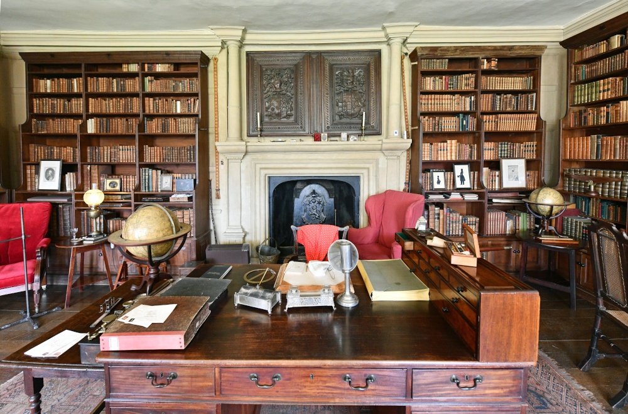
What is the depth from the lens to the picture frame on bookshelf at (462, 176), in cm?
481.6
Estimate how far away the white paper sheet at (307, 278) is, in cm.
194.3
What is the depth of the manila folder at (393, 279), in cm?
188.6
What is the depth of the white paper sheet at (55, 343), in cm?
144.6
